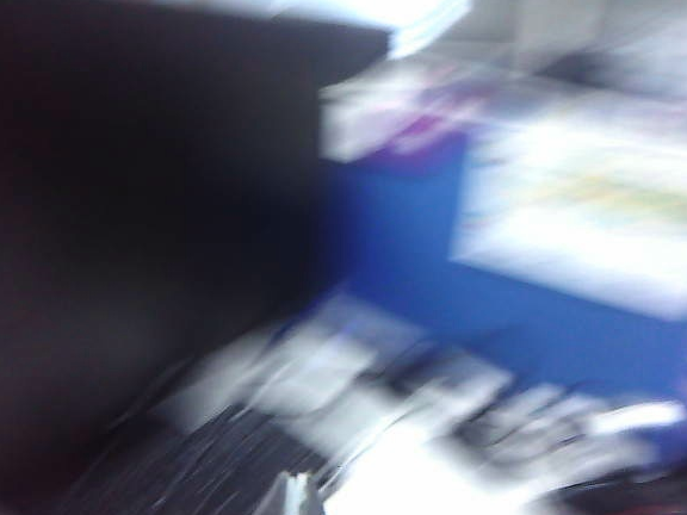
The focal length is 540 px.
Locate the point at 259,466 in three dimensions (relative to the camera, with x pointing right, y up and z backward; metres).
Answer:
(-0.084, -0.210, -0.544)

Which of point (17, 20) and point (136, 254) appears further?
point (136, 254)

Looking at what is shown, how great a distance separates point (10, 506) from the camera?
463 millimetres

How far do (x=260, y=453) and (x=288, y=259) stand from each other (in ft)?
0.670

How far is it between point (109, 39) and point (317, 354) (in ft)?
1.707

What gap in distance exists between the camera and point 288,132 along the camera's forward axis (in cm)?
51.8

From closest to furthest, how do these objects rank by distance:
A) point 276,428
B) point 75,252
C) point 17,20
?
1. point 17,20
2. point 75,252
3. point 276,428

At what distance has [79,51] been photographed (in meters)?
0.327

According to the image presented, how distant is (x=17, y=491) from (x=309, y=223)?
0.371 m

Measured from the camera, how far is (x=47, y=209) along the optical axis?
0.350 metres

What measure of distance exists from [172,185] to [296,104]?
0.160 m

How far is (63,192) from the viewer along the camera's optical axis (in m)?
0.356

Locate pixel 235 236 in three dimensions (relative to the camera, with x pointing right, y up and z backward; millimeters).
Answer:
(-100, 19, -502)

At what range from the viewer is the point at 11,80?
0.309 meters

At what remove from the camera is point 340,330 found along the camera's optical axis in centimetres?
82.8

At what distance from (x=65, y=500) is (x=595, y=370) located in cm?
57.9

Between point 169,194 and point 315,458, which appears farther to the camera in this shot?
point 315,458

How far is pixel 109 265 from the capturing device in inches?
15.65

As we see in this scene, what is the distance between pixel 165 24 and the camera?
37.1 centimetres

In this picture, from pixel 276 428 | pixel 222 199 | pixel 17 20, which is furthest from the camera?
pixel 276 428

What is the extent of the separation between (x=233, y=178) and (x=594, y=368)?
0.480 m

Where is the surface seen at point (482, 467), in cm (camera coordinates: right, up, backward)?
(15.8, -23.9, -61.3)
